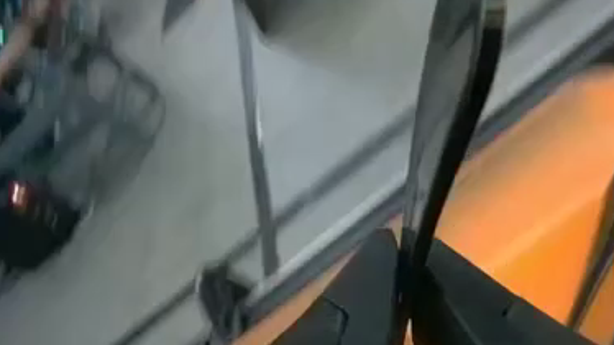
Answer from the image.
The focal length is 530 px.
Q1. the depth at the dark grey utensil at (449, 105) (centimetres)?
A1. From where the picture was taken, the dark grey utensil at (449, 105) is about 7.2cm away.

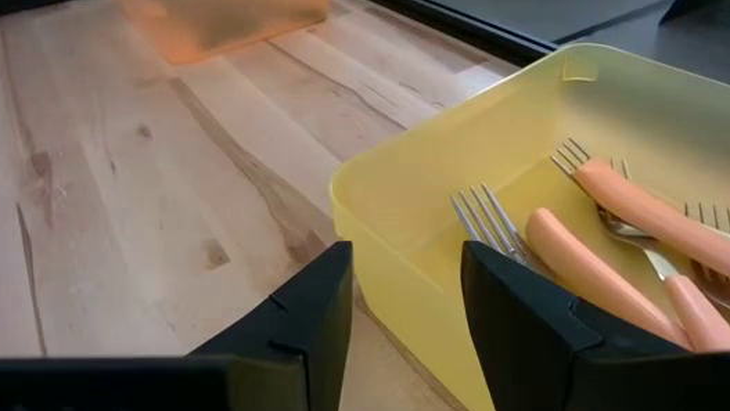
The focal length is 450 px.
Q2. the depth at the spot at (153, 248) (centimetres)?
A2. From where the picture was taken, the spot at (153, 248) is about 24.3cm away.

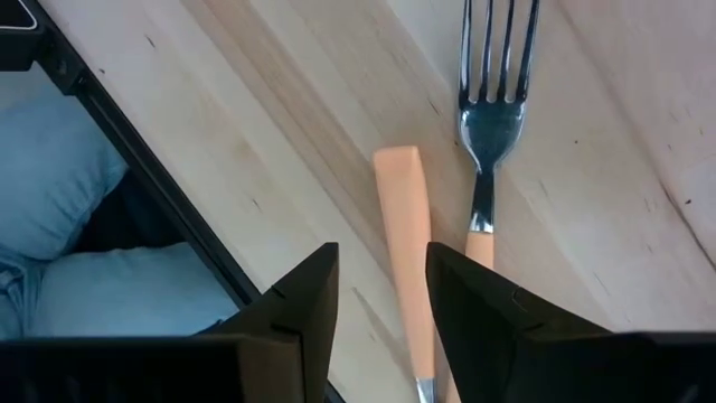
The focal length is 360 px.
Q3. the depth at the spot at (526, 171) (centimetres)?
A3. From where the picture was taken, the spot at (526, 171) is about 13.8cm away.

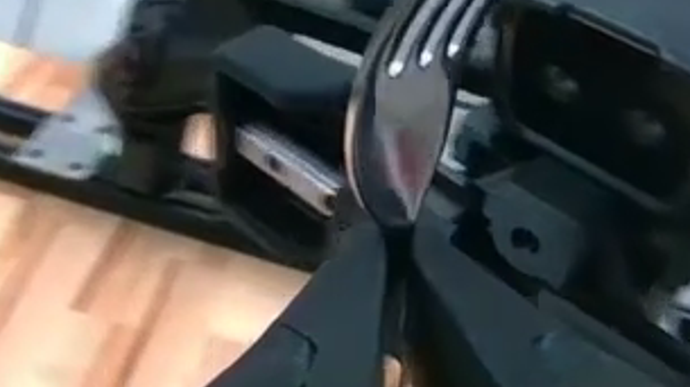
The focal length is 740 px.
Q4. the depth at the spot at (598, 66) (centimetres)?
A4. From where the picture was taken, the spot at (598, 66) is about 13.4cm away.

